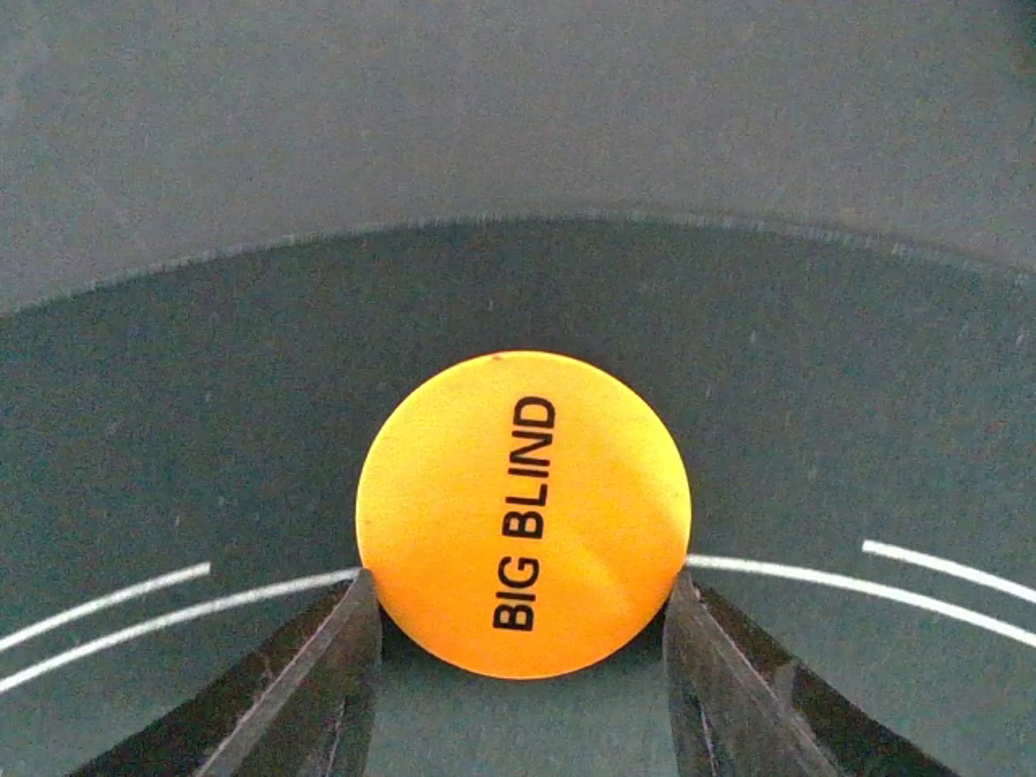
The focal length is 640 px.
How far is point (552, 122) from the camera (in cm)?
9.2
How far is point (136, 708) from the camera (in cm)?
9.5
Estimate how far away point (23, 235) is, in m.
0.09
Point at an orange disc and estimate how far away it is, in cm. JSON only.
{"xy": [523, 501], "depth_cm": 8.8}
